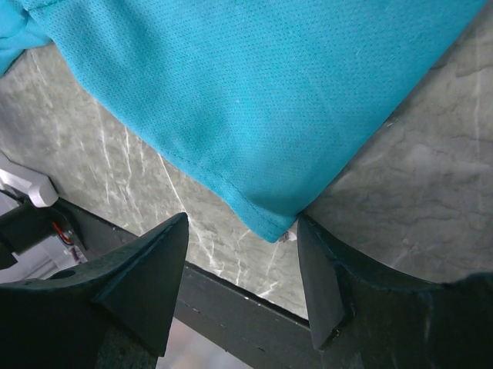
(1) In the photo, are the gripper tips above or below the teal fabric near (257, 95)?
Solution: Below.
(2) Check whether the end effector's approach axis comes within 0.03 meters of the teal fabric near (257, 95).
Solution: No.
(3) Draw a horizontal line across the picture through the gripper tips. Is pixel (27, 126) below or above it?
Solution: Above.
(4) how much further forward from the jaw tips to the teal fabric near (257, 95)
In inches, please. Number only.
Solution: 0.7
